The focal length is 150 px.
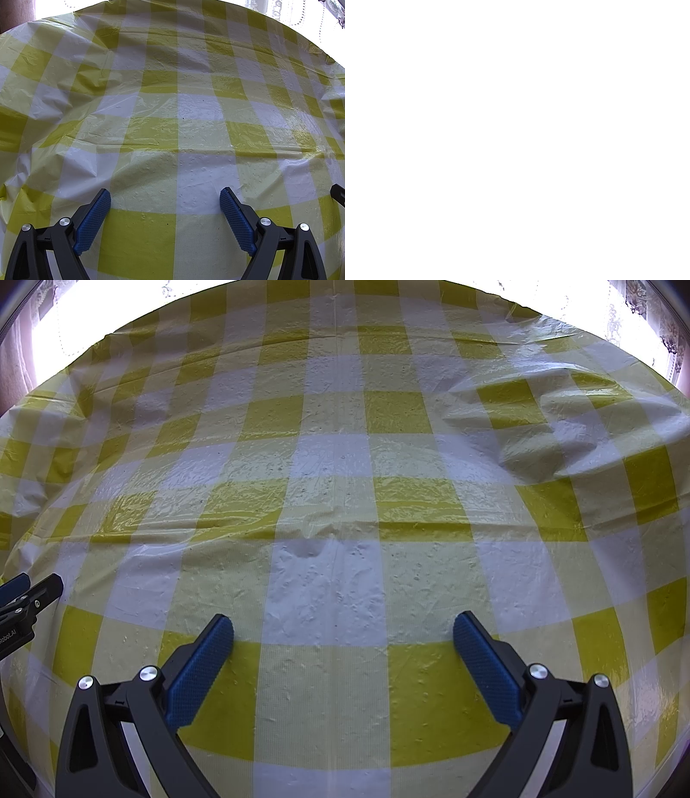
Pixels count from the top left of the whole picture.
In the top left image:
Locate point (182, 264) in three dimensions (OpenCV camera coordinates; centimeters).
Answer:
(0.8, 8.8, 8.2)

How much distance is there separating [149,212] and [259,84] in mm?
278

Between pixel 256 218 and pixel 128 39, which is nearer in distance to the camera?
pixel 256 218

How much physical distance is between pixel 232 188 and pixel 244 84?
0.654 ft

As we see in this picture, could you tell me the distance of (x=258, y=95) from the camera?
227 millimetres

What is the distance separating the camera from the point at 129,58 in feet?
0.784

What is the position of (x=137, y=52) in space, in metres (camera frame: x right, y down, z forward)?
(-0.060, -0.161, 0.241)

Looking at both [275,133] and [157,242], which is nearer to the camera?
[157,242]

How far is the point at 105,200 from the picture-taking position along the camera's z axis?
10.0 centimetres

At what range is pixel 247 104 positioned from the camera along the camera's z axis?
0.685 feet

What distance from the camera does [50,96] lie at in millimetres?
162

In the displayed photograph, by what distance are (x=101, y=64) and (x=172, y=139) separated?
195 millimetres

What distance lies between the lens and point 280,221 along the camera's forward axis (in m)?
0.099

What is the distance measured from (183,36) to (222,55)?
85mm

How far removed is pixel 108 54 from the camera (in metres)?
0.234

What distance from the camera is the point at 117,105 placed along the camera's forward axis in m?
0.192

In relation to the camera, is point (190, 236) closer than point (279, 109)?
Yes
